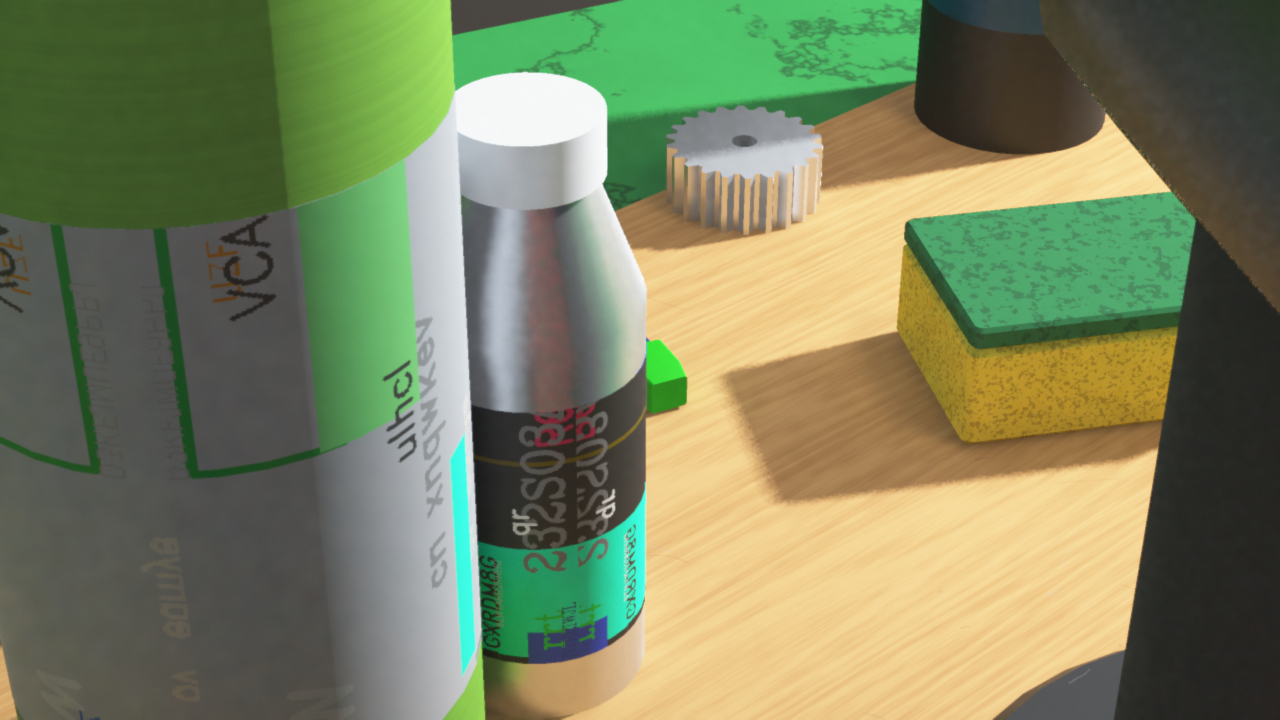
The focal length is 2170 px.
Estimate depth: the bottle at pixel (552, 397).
16.1 in, roughly.
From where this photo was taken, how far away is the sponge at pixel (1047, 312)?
Its depth is about 20.6 in.
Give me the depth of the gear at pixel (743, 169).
Somewhere near 24.3 in.
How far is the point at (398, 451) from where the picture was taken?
I'd estimate 14.0 in.
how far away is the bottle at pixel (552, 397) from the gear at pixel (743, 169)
Straight line: 8.7 in.
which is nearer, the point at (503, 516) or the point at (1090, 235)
The closer one is the point at (503, 516).
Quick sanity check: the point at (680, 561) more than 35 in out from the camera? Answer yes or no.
no
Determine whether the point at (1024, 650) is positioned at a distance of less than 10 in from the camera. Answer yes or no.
no
